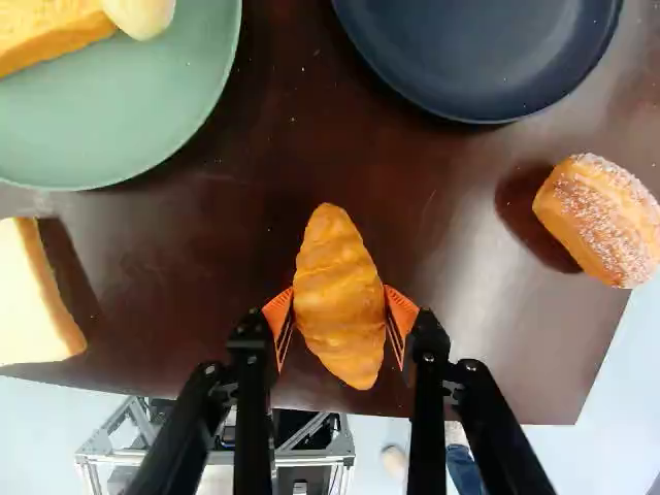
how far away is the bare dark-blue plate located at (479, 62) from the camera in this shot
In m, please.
About 0.197 m from the camera.

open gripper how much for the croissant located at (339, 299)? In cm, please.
About 6.1 cm across.

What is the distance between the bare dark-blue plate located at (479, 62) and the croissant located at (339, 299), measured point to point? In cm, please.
My estimate is 22.1 cm.

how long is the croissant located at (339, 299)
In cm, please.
12.7 cm end to end.

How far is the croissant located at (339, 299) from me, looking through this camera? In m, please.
Its depth is about 0.158 m.

